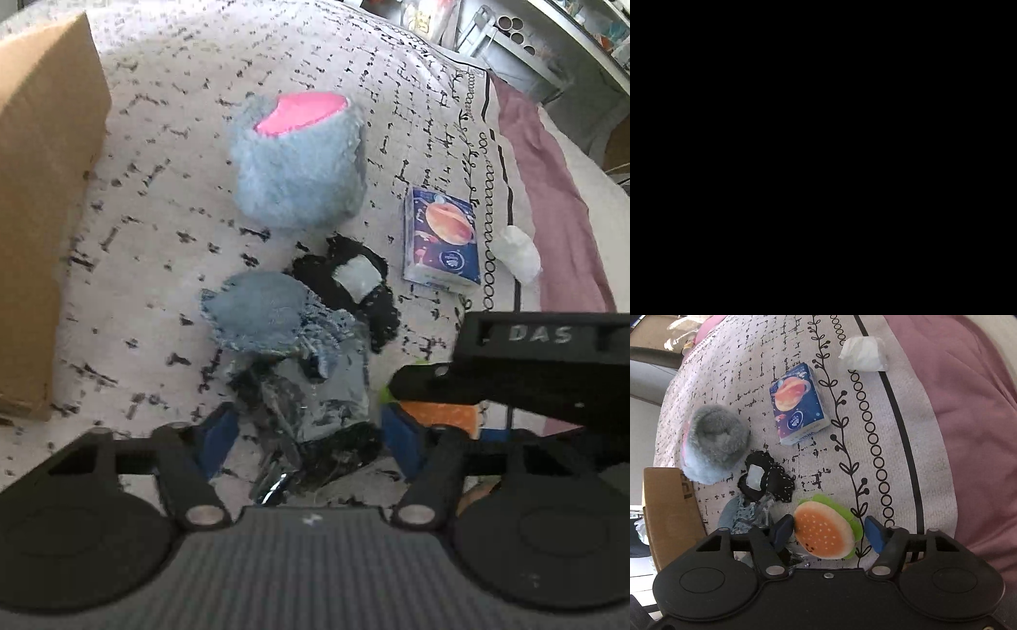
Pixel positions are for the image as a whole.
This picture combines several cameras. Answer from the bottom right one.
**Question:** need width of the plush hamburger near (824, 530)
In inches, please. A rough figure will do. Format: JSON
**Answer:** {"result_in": 2}

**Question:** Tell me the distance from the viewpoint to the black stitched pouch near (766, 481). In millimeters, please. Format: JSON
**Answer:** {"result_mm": 170}

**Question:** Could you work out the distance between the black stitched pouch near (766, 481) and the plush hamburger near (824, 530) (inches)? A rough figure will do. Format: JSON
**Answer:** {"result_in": 3}

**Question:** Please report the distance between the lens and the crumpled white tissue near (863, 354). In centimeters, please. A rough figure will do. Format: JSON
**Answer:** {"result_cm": 13}

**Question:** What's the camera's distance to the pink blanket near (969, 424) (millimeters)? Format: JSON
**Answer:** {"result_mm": 106}

